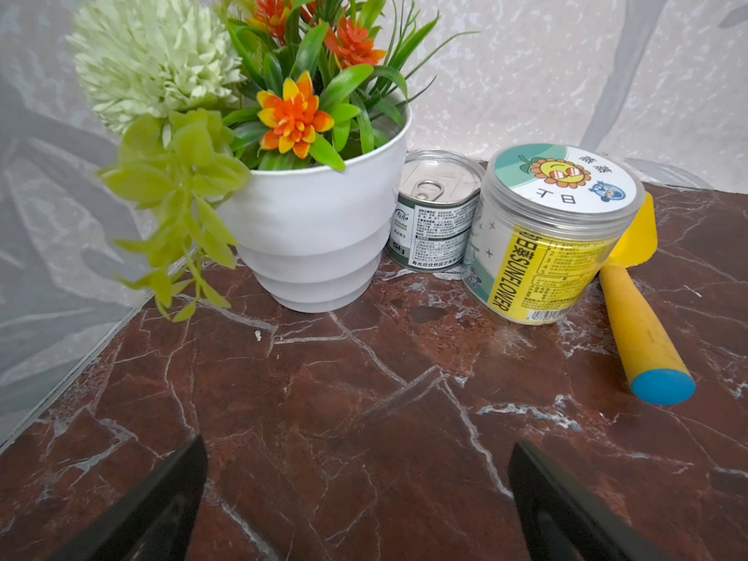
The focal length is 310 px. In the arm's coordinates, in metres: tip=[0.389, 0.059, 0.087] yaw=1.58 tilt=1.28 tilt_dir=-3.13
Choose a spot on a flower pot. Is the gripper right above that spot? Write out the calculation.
Flower pot: at (307, 220)
Going straight down, the gripper lands at: (361, 520)
Gap right in the image ≈ -0.023 m
Gap up in the image ≈ 0.095 m
Image right, in the arm's axes = (cos(yaw), sin(yaw)) = (cos(1.58), sin(1.58)) = (-0.009, 1.000)
Image up, in the arm's axes = (-sin(yaw), cos(yaw)) = (-1.000, -0.009)
Move = gap right · image right + gap up · image up = -0.023 · (-0.009, 1.000) + 0.095 · (-1.000, -0.009) = (-0.095, -0.024) m
Target = tip + move = (0.389, 0.059) + (-0.095, -0.024) = (0.294, 0.035) m
Length of the move = √((-0.095)² + (-0.024)²) = 0.098 m
Lined up (within 0.02 m)? 0.098 ≥ 0.02, so no
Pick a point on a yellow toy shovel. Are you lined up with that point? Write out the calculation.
Yellow toy shovel: at (662, 384)
Going straight down, the gripper lands at: (361, 520)
Gap right in the image ≈ 0.155 m
Gap up in the image ≈ 0.047 m
Image right, in the arm's axes = (cos(yaw), sin(yaw)) = (cos(1.58), sin(1.58)) = (-0.009, 1.000)
Image up, in the arm's axes = (-sin(yaw), cos(yaw)) = (-1.000, -0.009)
Move = gap right · image right + gap up · image up = 0.155 · (-0.009, 1.000) + 0.047 · (-1.000, -0.009) = (-0.048, 0.155) m
Target = tip + move = (0.389, 0.059) + (-0.048, 0.155) = (0.341, 0.214) m
Length of the move = √((-0.048)² + 0.155²) = 0.162 m
Lined up (within 0.02 m)? 0.162 ≥ 0.02, so no
